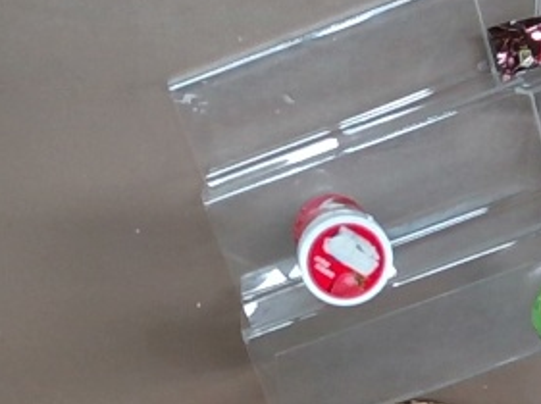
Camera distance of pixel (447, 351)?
About 49.6 cm.
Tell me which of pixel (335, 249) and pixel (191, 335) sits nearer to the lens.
Pixel (335, 249).
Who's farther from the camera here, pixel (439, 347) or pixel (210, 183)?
Pixel (210, 183).
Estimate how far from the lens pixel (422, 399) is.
About 61.5 cm.
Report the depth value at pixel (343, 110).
About 57.2 cm.
